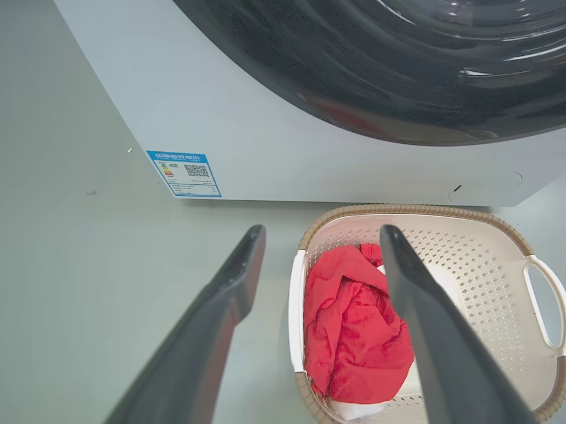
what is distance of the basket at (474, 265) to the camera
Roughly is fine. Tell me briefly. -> 38 centimetres.
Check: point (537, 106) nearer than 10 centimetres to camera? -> no
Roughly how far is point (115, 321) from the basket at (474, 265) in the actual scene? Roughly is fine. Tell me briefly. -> Somewhere around 51 centimetres.
